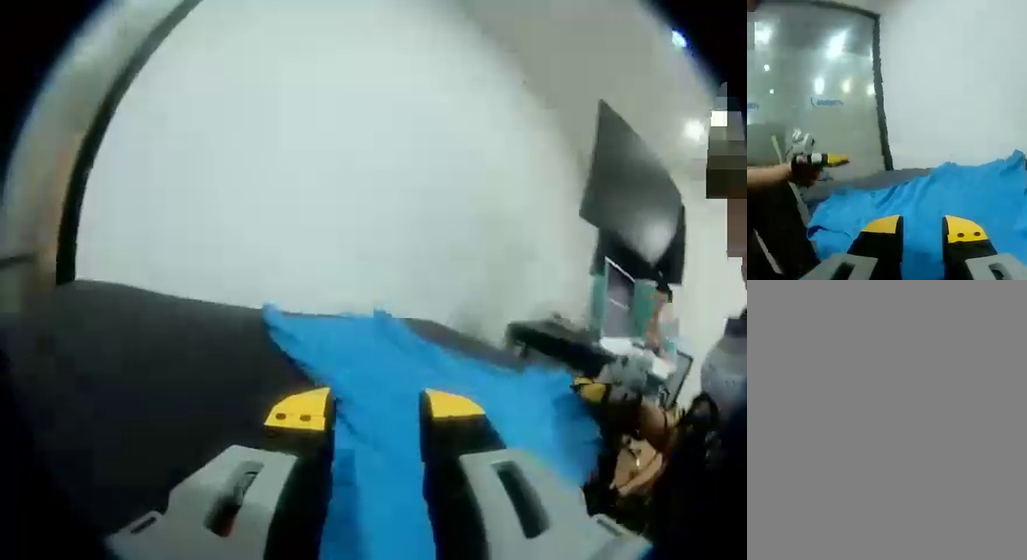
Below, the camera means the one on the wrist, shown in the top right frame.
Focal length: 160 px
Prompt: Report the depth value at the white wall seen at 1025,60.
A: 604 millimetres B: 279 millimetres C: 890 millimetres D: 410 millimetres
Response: D

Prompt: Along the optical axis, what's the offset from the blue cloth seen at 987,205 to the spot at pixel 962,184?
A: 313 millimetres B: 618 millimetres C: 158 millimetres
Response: C

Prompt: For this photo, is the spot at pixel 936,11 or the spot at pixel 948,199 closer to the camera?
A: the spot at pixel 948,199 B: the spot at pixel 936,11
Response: A

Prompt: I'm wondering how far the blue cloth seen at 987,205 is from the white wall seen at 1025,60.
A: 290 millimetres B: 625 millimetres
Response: B

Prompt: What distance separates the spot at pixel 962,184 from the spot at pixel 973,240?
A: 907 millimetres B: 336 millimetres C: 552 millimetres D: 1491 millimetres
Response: B

